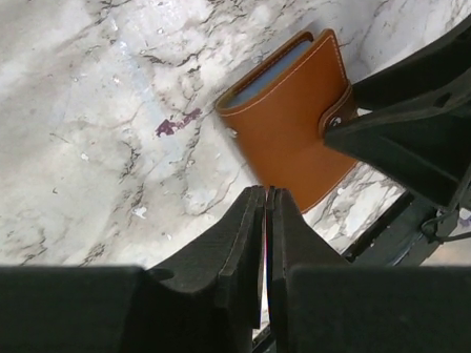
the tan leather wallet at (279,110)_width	0.079 meters.
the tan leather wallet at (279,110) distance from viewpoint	0.222 meters.
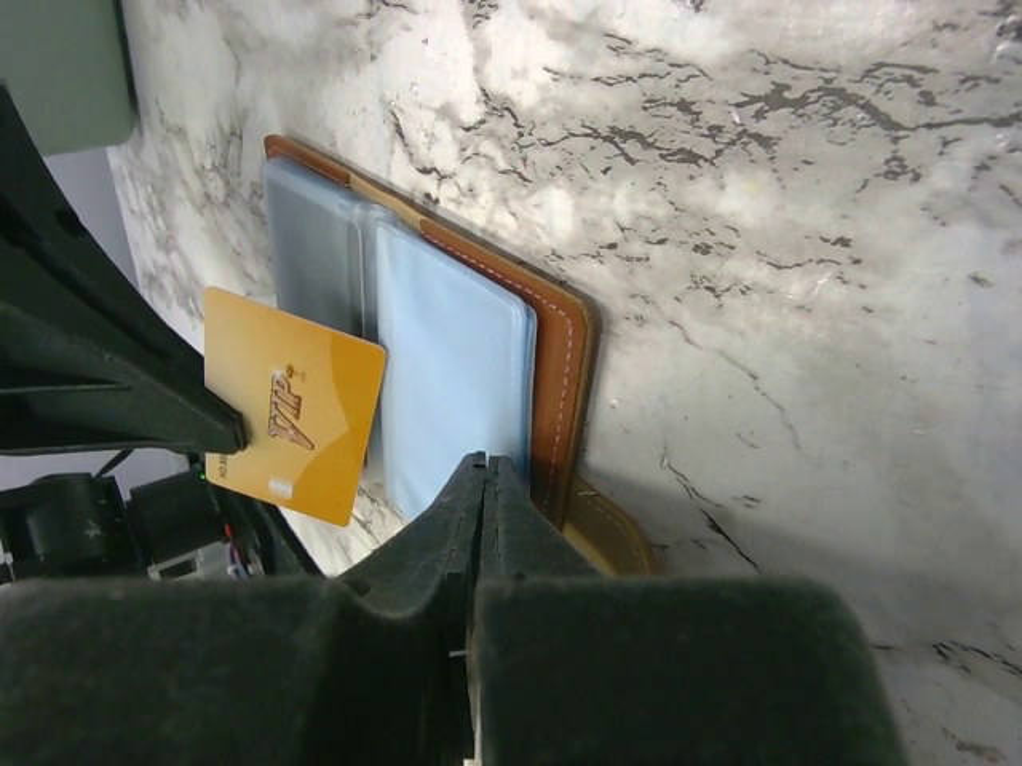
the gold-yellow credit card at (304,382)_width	0.054 meters.
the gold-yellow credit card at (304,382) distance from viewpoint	0.189 meters.
